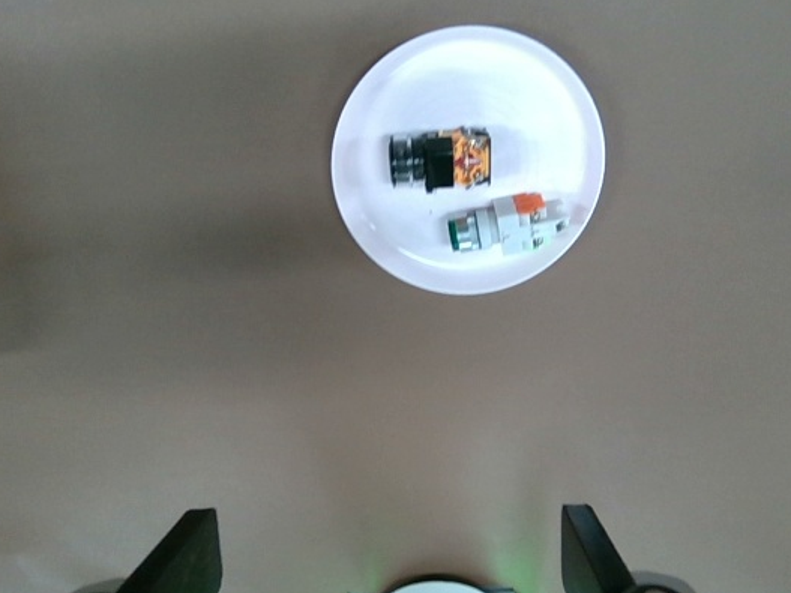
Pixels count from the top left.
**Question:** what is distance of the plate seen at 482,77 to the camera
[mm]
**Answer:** 377 mm.

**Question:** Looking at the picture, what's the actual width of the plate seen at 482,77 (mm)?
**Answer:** 186 mm.

